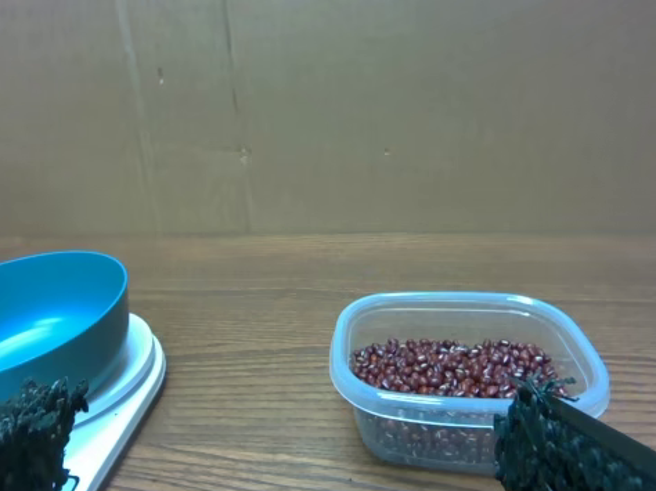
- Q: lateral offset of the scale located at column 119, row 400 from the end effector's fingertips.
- About 12.8 cm left, I think.
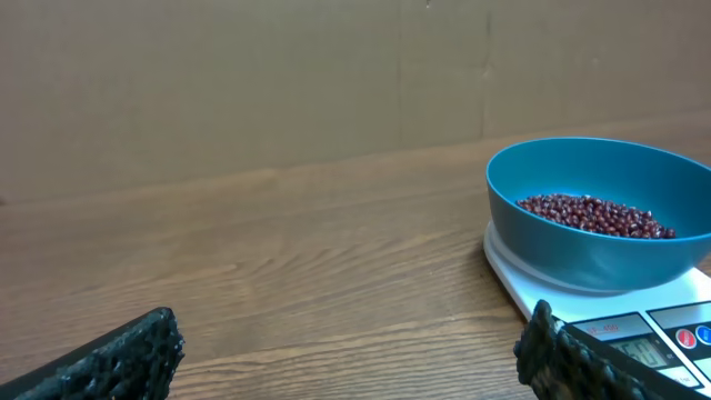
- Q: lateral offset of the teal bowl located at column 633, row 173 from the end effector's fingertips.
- About 25.3 cm right, I think.
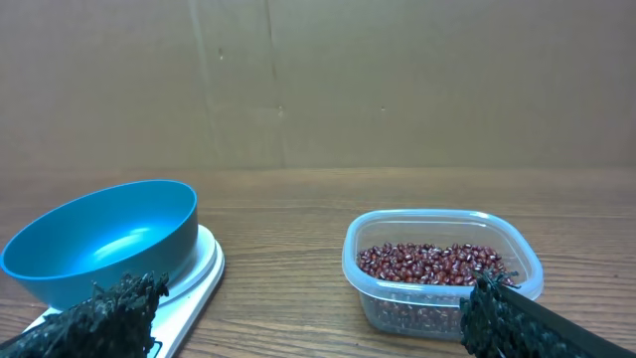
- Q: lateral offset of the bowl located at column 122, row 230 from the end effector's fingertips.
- About 23.2 cm left, I think.
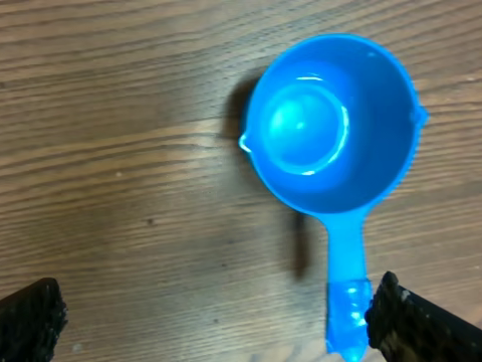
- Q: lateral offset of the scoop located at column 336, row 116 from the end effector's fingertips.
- About 6.9 cm right, I think.
